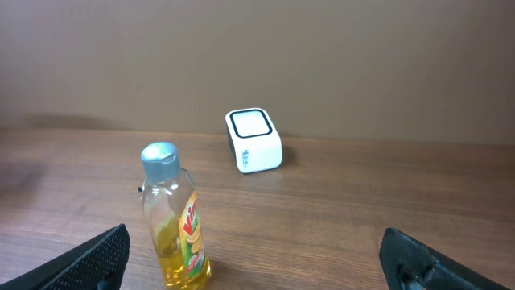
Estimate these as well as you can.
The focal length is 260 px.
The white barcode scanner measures nine centimetres across.
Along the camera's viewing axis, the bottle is twenty-three centimetres out.
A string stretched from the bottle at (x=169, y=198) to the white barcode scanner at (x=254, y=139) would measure twenty-seven centimetres.
